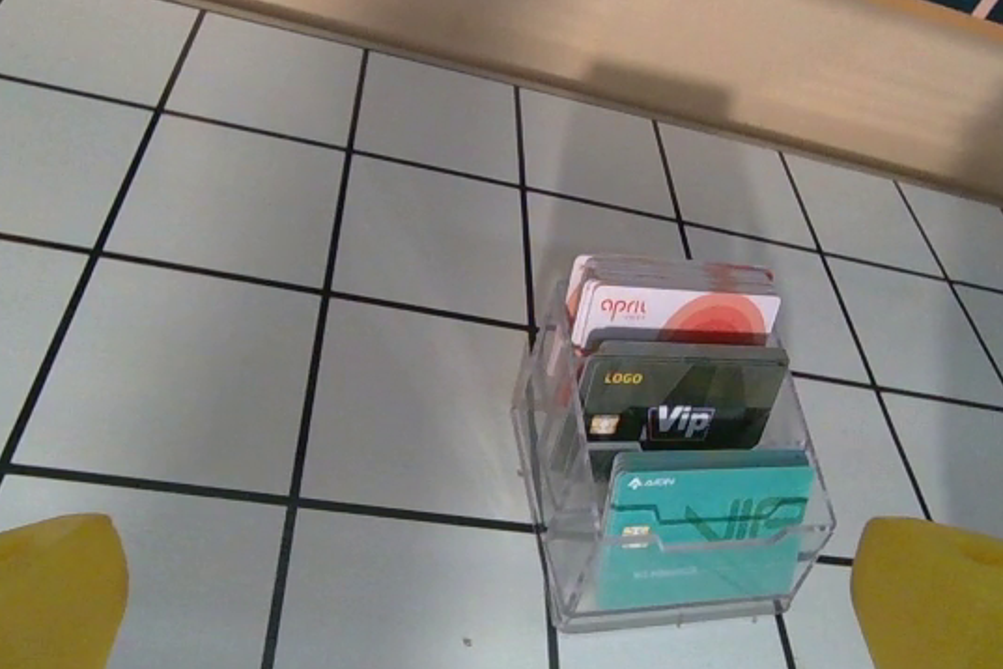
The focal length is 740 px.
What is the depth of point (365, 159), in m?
0.40
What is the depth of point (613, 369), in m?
0.27
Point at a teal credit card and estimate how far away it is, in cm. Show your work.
Position in the image: (701, 522)
Opposite edges: (605, 531), (798, 525)
Apparent size = √((798 − 605)² + (531 − 525)²) = 193 px
Actual size ≈ 7.4 cm
Distance = focal length × actual size / apparent size = 740 × 7.4 / 193 = 28.4 cm
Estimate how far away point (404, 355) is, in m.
0.33
